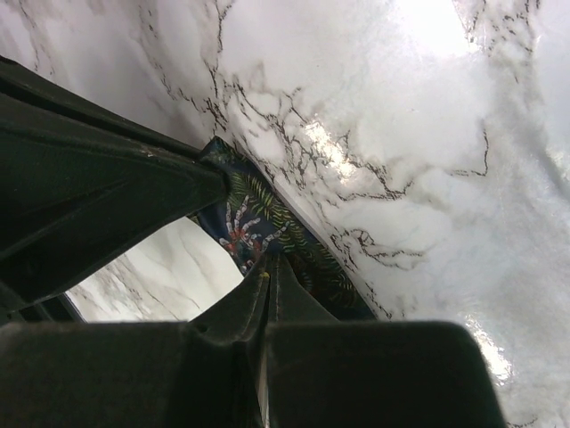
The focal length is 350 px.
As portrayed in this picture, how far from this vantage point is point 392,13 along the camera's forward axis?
0.110m

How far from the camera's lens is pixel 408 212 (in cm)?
12.7

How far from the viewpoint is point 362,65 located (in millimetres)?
118

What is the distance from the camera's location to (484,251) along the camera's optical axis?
12.0 centimetres

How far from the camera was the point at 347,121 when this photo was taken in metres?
0.126

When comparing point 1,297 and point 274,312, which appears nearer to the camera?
point 274,312

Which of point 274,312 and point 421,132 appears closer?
point 274,312

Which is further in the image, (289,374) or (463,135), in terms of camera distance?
(463,135)

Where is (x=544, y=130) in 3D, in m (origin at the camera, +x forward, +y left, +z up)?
(0.103, -0.077, 0.025)

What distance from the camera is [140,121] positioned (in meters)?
0.166

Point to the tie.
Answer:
(258, 209)

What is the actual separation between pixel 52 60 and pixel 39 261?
0.118 metres

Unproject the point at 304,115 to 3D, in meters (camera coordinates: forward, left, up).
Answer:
(0.132, -0.006, 0.038)

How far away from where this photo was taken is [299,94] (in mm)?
130

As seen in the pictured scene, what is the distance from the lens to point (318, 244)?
0.474 ft

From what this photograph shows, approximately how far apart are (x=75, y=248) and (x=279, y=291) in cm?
7.5

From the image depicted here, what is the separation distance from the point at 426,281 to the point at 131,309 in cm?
17.3

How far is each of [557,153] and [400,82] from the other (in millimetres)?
52
